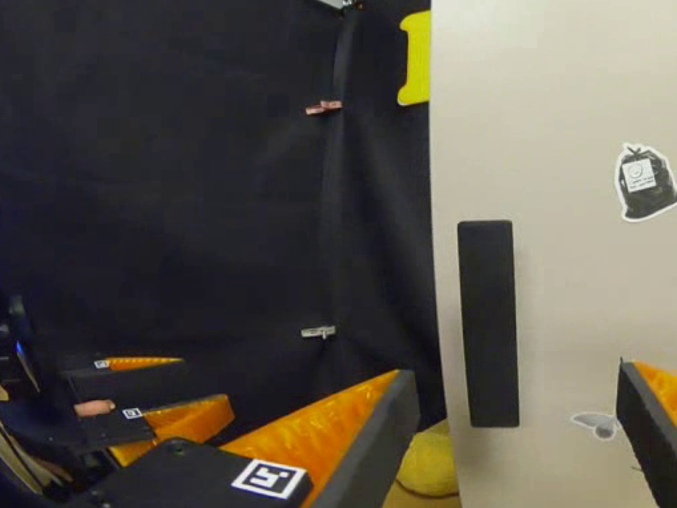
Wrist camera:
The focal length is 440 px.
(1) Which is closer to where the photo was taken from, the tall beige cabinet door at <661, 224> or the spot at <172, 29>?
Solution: tall beige cabinet door at <661, 224>
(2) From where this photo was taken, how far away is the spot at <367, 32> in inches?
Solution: 46.8
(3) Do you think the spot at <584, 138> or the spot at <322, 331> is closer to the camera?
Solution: spot at <584, 138>
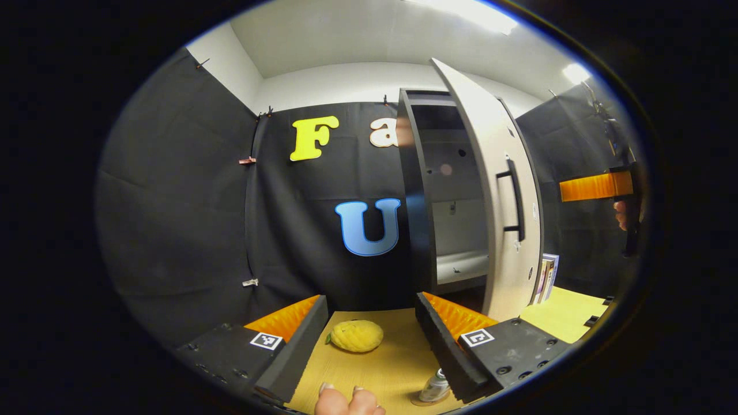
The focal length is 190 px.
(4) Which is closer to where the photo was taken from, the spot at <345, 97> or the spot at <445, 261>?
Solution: spot at <445, 261>
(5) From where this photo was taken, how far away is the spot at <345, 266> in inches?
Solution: 38.0
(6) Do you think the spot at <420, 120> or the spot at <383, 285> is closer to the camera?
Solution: spot at <420, 120>
